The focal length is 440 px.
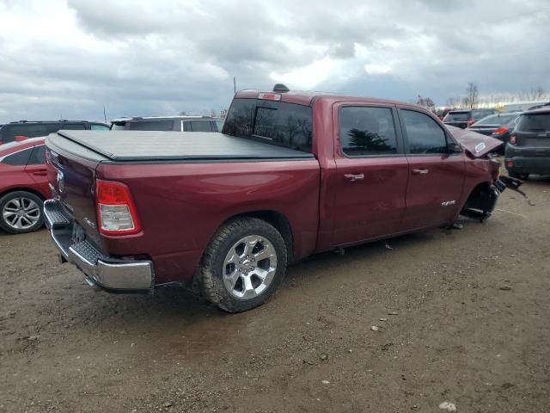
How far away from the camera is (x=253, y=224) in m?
3.59

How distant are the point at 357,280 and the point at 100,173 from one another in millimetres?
2678

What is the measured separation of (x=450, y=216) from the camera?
18.3 ft

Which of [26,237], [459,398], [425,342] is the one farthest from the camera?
[26,237]

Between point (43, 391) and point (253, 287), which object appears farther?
point (253, 287)

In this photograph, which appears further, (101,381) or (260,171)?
(260,171)

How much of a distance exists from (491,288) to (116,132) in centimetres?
409

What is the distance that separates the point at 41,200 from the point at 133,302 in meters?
3.72

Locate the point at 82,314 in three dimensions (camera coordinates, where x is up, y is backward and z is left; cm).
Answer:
(-92, -379, 165)

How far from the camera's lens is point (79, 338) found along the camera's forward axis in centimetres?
339

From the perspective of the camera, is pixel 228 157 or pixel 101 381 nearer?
pixel 101 381

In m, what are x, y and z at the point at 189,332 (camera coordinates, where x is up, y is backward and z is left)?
(-0.99, -3.47, 0.67)

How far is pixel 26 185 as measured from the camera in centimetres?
664

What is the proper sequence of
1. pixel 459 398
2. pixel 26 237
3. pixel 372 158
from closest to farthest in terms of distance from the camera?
pixel 459 398 < pixel 372 158 < pixel 26 237

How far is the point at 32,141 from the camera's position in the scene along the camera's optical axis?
23.0 feet

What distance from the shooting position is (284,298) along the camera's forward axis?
407 centimetres

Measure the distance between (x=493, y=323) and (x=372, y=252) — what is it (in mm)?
1869

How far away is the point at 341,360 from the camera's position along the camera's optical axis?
3064 mm

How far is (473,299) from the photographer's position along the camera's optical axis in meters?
3.95

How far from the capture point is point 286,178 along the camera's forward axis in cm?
371

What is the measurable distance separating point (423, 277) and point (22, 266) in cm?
444

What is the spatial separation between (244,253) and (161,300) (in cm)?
104

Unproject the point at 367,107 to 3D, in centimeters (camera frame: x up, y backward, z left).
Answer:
(100, -450, -94)
